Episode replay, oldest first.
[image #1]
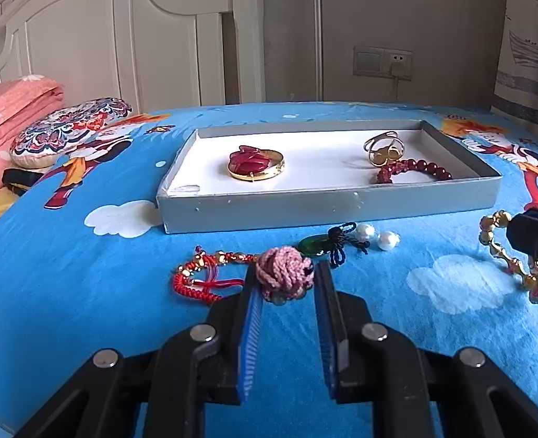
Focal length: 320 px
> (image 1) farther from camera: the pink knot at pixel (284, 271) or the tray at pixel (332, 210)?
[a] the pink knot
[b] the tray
b
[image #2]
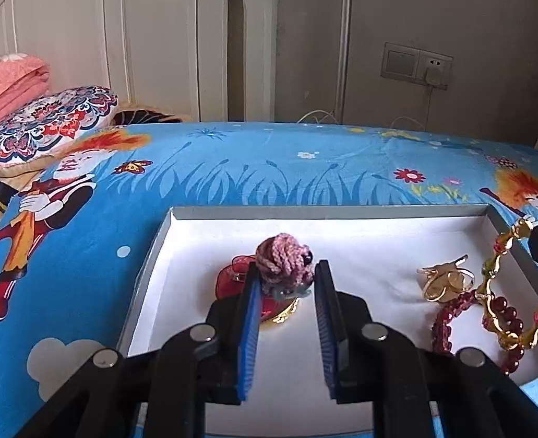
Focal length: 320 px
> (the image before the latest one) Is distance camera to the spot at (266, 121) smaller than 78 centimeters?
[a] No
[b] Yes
b
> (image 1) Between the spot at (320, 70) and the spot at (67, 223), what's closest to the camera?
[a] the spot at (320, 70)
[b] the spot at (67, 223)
b
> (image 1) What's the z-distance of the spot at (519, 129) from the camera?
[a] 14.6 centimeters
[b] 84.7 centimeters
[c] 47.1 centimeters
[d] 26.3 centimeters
c
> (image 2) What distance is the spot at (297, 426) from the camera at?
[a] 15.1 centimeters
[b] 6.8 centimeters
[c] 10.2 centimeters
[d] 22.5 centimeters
a
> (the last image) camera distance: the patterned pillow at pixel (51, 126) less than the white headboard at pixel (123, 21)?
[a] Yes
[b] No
a
